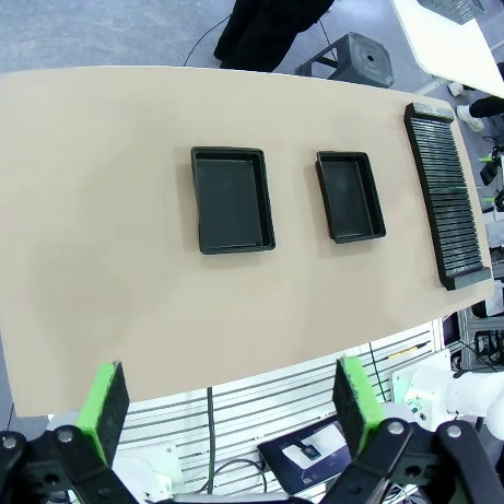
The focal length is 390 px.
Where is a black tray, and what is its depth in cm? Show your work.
Location: (235, 224)
Edge pixels: (228, 148), (238, 251)
Apparent size = sqrt((238 - 228)^2 + (251 - 148)^2) = 103 px
Real size ≈ 18.7 cm
Distance = focal length * real size / apparent size = 390 * 18.7 / 103 = 70.8 cm
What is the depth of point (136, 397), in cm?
59.6
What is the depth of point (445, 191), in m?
0.904
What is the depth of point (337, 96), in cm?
84.7
